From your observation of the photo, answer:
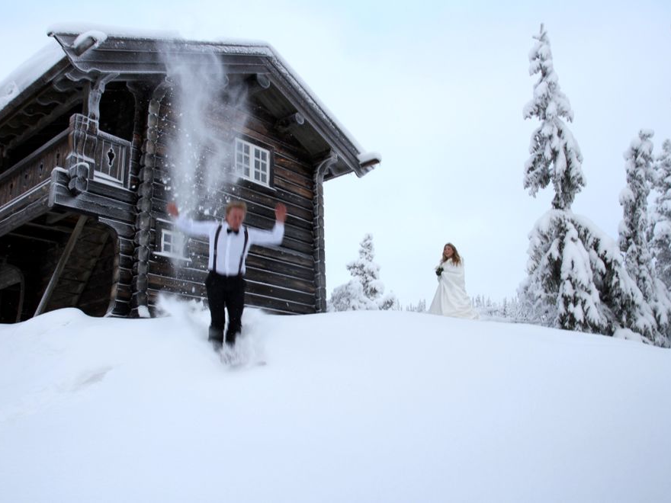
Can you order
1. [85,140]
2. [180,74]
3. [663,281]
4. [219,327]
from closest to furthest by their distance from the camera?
[219,327] → [85,140] → [180,74] → [663,281]

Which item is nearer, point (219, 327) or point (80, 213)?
point (219, 327)

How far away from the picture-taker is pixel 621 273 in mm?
15185

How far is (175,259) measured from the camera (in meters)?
9.92

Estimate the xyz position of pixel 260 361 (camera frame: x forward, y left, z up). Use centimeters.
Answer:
(539, 76, -111)

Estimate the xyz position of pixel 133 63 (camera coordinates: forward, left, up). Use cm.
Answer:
(917, 347, 323)

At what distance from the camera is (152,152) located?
1006cm

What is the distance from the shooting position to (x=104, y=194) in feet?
30.4

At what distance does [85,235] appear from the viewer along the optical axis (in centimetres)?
1029

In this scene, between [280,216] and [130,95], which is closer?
[280,216]

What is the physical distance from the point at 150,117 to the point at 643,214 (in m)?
19.2

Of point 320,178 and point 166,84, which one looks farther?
point 320,178

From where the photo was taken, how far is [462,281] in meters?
10.4

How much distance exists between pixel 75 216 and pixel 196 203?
2.27 metres

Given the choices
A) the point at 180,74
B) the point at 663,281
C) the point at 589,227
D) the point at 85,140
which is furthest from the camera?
the point at 663,281

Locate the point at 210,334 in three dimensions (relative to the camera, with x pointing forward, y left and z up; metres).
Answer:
(6.10, 1.44, -0.95)

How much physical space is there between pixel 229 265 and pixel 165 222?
14.5ft

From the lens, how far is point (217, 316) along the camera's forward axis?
6.04 metres

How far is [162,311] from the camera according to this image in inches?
369

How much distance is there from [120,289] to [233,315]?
13.0 feet

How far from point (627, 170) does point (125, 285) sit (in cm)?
2013

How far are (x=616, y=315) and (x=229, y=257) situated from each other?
13477 mm

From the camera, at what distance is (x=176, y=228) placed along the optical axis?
10.2 m
